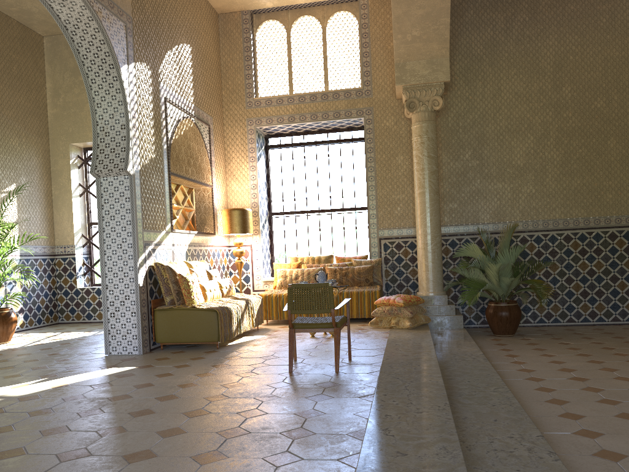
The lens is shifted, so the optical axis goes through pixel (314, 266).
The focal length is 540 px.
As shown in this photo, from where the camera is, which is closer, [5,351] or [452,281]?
[5,351]

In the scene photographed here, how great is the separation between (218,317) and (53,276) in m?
7.87

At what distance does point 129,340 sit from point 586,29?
39.9 ft

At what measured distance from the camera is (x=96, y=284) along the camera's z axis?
15.6 metres

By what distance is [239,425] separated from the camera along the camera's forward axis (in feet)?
16.9

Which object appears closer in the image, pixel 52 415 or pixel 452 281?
pixel 52 415

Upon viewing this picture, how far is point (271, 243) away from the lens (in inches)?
594

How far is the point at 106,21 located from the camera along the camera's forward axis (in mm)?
8761

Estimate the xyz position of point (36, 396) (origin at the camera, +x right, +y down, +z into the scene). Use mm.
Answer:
(-3427, 1606, 6705)

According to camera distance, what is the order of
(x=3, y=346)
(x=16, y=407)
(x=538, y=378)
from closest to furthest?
(x=16, y=407)
(x=538, y=378)
(x=3, y=346)

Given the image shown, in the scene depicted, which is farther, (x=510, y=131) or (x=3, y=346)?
(x=510, y=131)

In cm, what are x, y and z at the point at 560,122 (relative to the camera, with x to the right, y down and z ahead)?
(580, -339, 1282)

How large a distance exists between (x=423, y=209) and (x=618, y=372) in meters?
5.65

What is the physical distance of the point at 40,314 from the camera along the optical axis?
14.5m

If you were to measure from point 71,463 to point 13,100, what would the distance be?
12.4 metres

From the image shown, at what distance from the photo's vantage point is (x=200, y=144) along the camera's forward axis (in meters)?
12.5

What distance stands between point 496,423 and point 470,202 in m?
8.59

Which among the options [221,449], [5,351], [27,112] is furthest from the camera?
[27,112]

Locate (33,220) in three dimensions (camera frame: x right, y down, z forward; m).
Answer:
(-7.41, -1.20, 14.34)

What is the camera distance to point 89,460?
444 cm

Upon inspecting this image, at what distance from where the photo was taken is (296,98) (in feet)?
45.5

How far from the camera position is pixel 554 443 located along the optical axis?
5.33m

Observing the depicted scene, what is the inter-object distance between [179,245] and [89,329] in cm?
415
